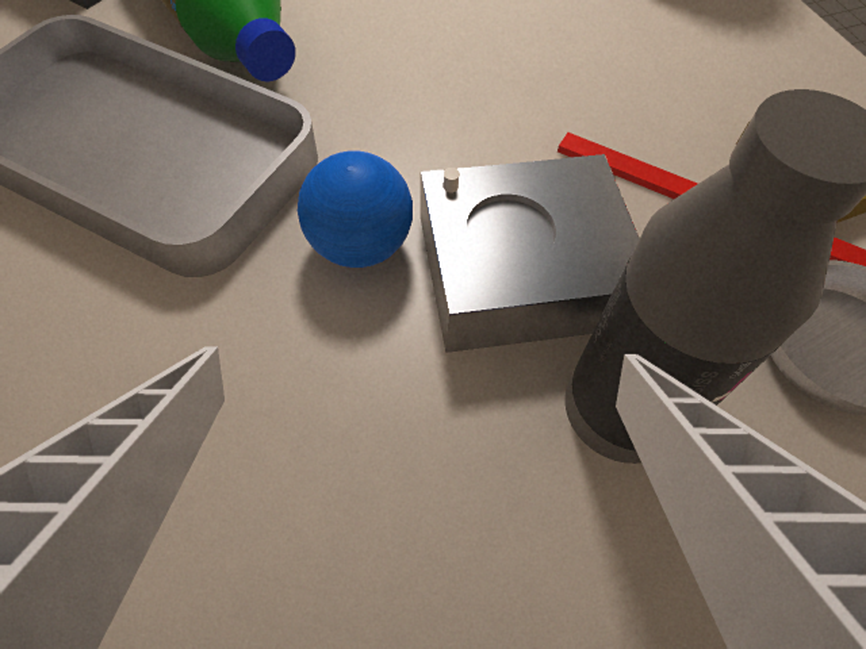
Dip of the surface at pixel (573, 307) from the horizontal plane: 90 degrees
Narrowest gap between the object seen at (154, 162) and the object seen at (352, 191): 2.2 cm
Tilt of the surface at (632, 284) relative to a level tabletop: 90 degrees
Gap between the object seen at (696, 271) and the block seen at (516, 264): 1.2 cm
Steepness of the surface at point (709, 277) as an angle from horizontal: 68 degrees
